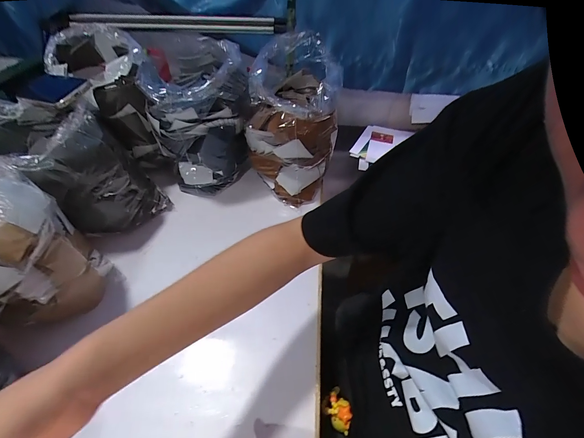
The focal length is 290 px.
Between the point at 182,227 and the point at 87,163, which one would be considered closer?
the point at 87,163

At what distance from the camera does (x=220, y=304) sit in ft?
0.925

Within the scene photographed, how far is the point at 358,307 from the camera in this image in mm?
503

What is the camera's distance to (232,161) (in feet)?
2.020

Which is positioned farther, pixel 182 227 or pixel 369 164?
pixel 369 164

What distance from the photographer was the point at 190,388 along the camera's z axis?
39.3 centimetres

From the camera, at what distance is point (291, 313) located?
0.459m

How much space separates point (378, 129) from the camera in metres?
1.861

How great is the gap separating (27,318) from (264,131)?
0.458 m

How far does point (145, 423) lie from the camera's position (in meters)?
0.364

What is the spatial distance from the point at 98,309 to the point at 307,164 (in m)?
0.444

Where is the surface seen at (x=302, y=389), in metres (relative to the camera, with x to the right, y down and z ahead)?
(0.014, 0.228, 0.390)

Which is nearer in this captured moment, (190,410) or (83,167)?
(190,410)

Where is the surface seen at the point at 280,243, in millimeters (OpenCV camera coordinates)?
(-13, 26, 314)

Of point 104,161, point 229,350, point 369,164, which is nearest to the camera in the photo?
point 229,350

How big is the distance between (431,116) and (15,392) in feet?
6.737

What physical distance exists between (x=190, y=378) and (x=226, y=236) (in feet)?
0.935

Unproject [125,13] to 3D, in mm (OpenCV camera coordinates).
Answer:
(-617, -763, 1088)

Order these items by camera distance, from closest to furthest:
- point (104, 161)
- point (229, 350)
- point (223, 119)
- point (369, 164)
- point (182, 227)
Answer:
1. point (229, 350)
2. point (104, 161)
3. point (223, 119)
4. point (182, 227)
5. point (369, 164)

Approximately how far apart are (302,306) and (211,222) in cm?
27.1

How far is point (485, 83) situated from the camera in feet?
4.544

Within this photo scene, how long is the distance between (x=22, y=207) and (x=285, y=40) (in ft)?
1.627

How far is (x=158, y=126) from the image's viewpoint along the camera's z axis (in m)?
0.530
